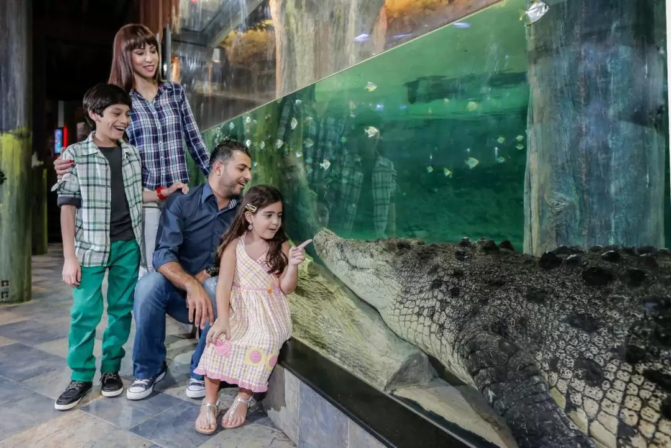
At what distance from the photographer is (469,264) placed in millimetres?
1367

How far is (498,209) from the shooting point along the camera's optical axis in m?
1.13

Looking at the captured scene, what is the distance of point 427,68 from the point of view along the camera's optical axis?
134 cm

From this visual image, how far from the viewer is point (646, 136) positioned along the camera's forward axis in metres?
0.84

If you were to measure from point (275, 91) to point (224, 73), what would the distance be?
43.6 inches

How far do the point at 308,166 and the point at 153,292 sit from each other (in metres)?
0.95

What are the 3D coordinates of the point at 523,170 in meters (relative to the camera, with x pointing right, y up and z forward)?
(0.46, 0.13, 1.07)

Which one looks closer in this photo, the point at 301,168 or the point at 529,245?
the point at 529,245

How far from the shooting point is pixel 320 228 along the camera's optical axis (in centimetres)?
212

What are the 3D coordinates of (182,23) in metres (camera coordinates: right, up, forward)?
(-1.56, 2.05, 4.44)

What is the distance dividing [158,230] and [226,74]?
1721 mm

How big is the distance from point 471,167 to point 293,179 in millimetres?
1319

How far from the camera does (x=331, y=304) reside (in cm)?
203

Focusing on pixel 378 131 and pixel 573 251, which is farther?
pixel 378 131

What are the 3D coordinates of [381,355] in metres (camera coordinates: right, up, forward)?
(0.17, -0.49, 1.60)

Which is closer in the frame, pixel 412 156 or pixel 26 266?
pixel 412 156

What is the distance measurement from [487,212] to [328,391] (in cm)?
84

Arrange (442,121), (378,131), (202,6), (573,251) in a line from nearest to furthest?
(573,251) < (442,121) < (378,131) < (202,6)

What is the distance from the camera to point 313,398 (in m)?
1.57

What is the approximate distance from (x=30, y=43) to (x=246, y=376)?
14.0ft

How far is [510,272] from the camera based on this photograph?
1195 millimetres

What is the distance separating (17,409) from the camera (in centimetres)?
188

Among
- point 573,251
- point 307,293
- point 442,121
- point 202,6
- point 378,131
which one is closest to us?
point 573,251
